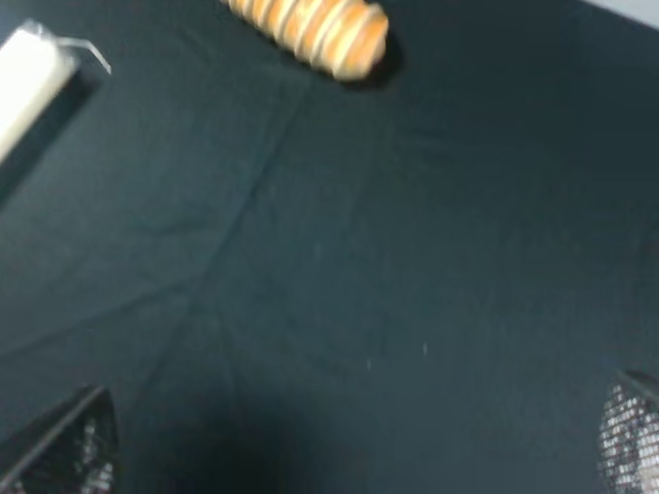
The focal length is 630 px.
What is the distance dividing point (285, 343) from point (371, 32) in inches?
9.71

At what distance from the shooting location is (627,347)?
45.8 centimetres

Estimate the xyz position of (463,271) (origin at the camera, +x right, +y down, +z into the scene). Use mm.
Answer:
(100, 18, 474)

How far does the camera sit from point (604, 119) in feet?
1.650

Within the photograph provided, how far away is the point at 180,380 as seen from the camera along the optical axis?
45.8cm

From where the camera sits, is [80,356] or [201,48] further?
[201,48]

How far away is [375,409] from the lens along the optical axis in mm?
451

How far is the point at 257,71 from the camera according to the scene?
0.521 meters

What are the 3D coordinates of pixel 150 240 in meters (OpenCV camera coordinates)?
(-0.139, -0.006, 0.485)

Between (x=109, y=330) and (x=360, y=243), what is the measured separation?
0.650ft

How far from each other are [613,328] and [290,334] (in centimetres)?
23.5

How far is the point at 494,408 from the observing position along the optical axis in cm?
44.9

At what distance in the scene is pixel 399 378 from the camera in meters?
0.456

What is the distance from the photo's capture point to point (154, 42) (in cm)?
52.8

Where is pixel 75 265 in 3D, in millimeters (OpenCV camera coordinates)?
(-193, 13, 477)

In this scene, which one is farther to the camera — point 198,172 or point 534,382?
point 198,172

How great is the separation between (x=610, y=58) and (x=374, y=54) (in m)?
0.195

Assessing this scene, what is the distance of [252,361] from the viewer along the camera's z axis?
0.461m

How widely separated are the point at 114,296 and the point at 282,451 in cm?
16.9

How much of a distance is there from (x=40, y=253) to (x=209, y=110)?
6.71 inches
